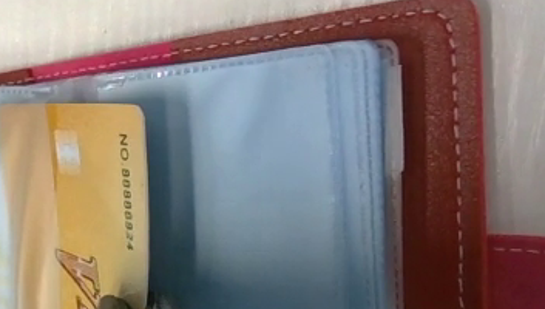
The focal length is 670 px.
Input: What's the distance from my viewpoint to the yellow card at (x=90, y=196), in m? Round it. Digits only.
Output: 0.14
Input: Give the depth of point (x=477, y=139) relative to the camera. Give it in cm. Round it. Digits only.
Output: 12
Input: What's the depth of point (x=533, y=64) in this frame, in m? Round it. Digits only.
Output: 0.12
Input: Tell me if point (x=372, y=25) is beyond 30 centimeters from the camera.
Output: No.
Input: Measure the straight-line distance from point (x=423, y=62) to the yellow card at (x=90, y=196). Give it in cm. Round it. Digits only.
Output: 7
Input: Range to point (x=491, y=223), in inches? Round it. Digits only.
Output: 5
